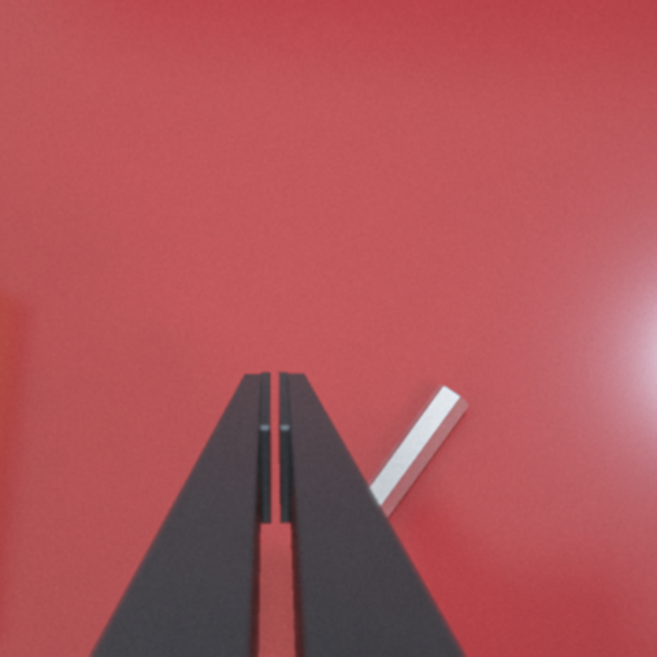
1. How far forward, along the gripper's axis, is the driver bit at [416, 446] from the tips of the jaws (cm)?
3.9 centimetres
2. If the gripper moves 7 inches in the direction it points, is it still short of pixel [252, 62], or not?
No
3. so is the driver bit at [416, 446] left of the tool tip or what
No
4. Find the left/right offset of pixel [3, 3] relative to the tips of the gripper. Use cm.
Left by 9.7 centimetres
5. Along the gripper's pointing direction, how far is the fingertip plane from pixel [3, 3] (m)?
0.193 metres
